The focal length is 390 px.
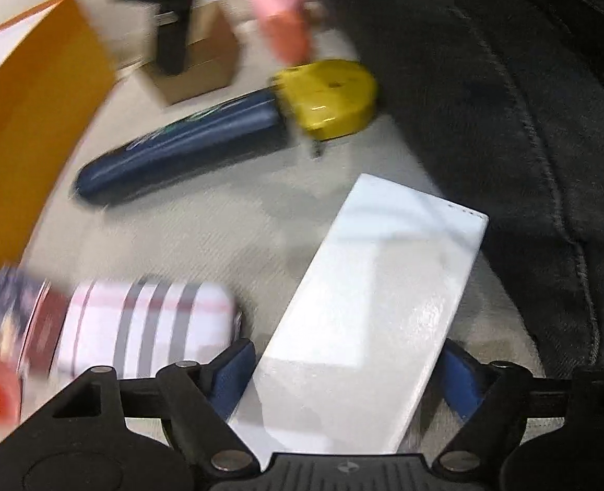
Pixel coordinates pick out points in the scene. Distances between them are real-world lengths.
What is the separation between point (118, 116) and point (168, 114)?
0.062 metres

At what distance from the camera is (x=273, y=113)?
22.0cm

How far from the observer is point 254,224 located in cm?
21.5

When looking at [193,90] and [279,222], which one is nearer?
[279,222]

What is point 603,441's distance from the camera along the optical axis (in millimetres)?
50

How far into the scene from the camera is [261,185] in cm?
22.8

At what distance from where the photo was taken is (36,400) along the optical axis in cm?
18.4

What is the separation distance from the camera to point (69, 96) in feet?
0.830

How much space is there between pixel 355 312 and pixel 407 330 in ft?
0.058

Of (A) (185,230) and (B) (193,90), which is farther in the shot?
(B) (193,90)

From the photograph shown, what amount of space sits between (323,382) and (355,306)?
2.7 cm

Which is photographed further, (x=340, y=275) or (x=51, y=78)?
(x=51, y=78)

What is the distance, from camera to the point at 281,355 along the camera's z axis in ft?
0.388

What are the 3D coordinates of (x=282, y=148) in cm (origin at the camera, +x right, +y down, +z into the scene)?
(-1.3, -6.1, 23.8)

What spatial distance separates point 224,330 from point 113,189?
0.448 feet

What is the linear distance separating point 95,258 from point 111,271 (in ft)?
0.078

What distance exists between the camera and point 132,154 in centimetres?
22.9

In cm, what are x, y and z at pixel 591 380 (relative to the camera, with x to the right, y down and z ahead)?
(6.5, 3.1, 6.7)

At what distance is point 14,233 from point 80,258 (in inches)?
2.20

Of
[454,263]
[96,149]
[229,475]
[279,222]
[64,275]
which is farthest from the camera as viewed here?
[96,149]

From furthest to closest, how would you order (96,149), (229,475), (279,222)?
(96,149)
(279,222)
(229,475)

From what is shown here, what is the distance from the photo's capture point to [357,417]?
10.7cm

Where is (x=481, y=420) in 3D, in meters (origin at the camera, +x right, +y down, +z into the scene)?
(0.035, 0.035, 0.067)
